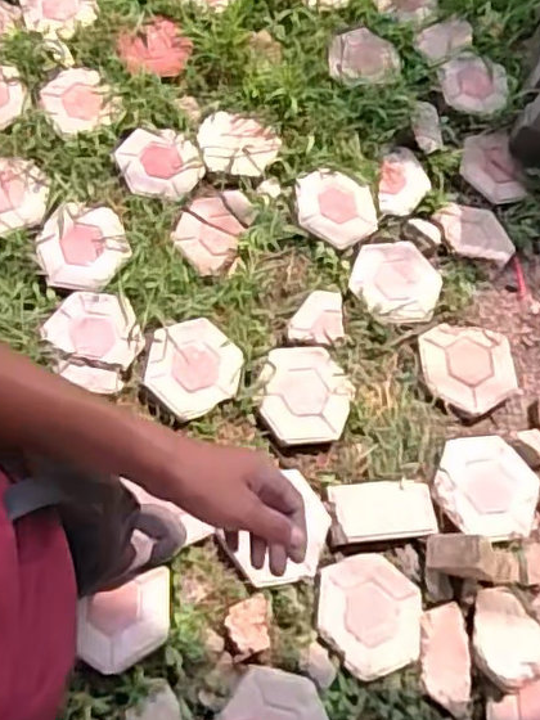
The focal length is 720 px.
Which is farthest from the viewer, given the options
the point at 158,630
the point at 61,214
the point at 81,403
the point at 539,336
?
the point at 539,336

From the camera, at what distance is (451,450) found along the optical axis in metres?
1.611

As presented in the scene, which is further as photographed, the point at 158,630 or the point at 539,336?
the point at 539,336

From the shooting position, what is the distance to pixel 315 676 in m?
1.496

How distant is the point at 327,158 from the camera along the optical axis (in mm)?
1731

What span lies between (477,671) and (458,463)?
37.0 centimetres

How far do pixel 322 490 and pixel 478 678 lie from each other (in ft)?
1.400

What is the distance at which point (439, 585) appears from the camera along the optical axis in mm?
1560

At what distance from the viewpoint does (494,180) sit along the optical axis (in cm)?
184.5

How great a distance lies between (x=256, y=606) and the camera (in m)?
1.471

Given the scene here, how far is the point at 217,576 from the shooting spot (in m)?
1.504

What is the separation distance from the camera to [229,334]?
1599mm

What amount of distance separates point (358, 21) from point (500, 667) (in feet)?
4.930

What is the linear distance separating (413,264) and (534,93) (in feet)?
1.823

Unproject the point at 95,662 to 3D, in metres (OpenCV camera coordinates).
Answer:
(-0.317, 0.520, 1.380)

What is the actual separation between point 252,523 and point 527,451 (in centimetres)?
123.5

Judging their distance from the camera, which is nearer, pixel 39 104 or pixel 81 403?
pixel 81 403

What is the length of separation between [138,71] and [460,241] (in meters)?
0.892

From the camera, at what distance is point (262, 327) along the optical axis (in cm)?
163.2

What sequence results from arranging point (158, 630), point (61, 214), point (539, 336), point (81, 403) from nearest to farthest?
point (81, 403)
point (158, 630)
point (61, 214)
point (539, 336)

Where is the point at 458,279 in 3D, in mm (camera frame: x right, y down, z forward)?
(434, -200, 1729)

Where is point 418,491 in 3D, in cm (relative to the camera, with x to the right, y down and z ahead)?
(29.1, 24.8, 157.4)

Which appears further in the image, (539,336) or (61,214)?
(539,336)
